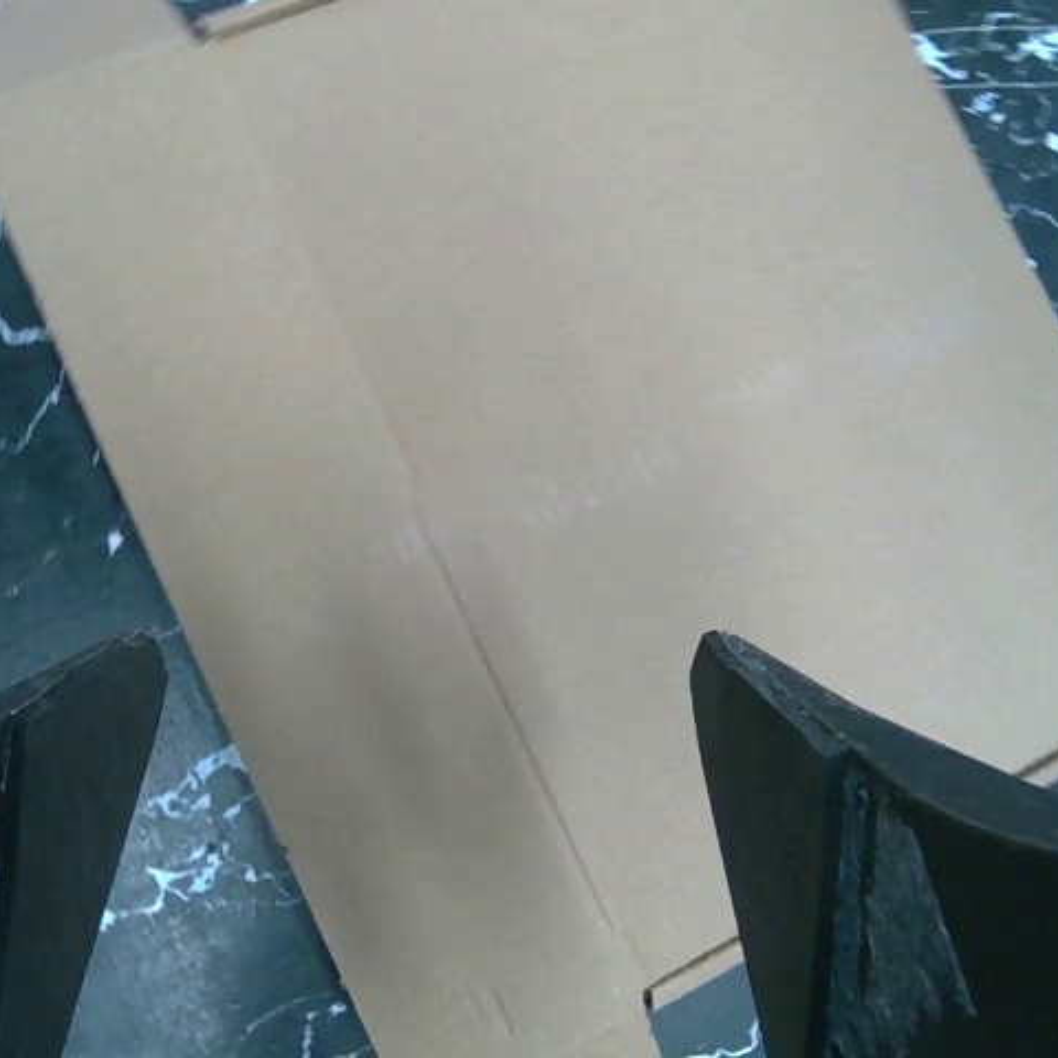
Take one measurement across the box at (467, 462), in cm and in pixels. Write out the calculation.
Physical size ≈ 23.7 cm
Edge pixels: (172, 596), (1002, 220)
Size in the image = √((1002 - 172)² + (596 - 220)²) = 911 px
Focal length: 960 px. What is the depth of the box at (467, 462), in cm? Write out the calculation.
Depth = focal length · physical size / size in the image = 960 · 23.7 / 911 = 25.0 cm
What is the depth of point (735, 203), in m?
0.246
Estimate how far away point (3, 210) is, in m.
0.220
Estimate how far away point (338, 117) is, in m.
0.235
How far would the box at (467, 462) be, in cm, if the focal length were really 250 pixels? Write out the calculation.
Depth = focal length · physical size / size in the image = 250 · 23.7 / 911 = 6.5 cm
